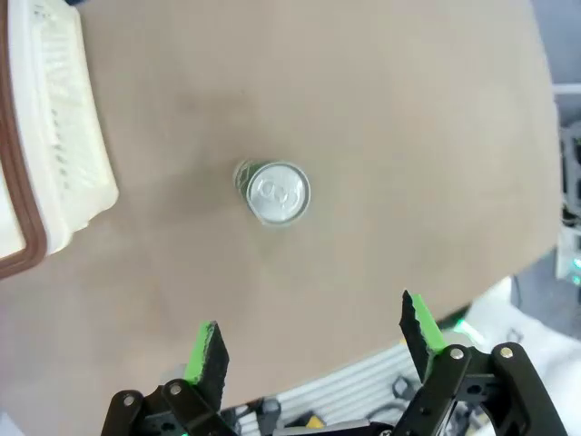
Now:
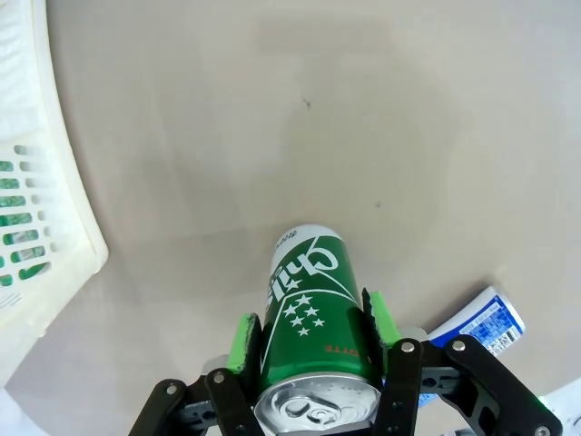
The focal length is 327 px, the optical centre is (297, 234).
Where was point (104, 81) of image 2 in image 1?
[124, 88]
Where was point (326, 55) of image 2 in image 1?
[249, 69]
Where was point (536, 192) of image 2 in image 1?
[382, 127]
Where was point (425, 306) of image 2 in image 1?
[331, 209]
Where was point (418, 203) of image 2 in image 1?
[309, 141]
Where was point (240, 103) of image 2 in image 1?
[206, 96]
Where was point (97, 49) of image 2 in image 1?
[119, 69]
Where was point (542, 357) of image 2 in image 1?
[438, 252]
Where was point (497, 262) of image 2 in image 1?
[370, 174]
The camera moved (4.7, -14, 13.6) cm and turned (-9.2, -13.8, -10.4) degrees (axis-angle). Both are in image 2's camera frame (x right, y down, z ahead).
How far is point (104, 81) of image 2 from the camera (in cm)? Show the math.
Match in image 1: (124, 88)
Lens distortion: too large to triangulate
Depth ≈ 18.0 cm
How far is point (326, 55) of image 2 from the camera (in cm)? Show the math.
Match in image 1: (249, 69)
Lens distortion: too large to triangulate
Depth ≈ 17.7 cm
